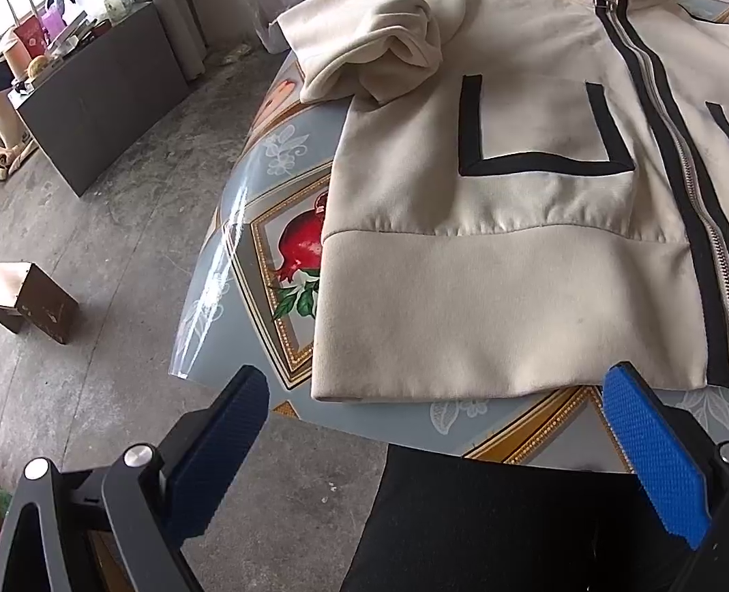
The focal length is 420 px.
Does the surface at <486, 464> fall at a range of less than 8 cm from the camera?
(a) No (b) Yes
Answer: a
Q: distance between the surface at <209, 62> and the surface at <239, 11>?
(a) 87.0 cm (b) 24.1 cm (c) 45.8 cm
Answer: b
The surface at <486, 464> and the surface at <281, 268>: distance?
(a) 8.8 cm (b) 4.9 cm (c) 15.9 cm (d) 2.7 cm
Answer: c
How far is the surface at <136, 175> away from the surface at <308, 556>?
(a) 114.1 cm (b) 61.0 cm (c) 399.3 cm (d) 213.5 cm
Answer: a
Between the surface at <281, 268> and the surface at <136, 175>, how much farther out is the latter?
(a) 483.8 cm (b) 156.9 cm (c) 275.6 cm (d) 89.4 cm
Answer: d
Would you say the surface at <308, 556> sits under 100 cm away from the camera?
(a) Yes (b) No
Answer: a
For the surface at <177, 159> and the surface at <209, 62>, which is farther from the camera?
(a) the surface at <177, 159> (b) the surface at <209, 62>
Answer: b
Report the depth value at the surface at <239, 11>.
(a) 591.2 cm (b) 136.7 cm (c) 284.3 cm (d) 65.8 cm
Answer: b
